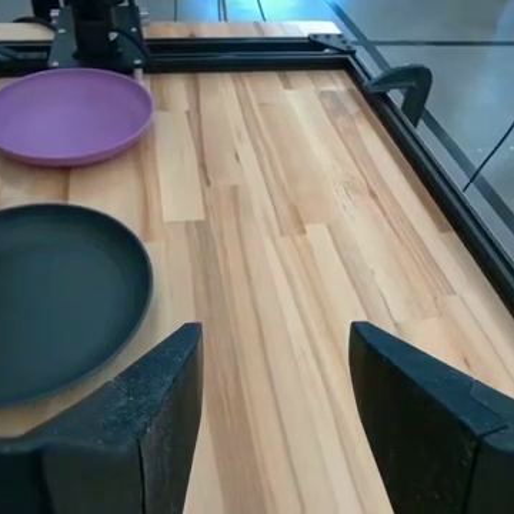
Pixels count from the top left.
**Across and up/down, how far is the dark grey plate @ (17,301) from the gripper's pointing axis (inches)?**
Left 7.5 inches, then down 4.3 inches

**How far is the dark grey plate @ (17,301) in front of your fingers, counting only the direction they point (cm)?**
24.0 centimetres

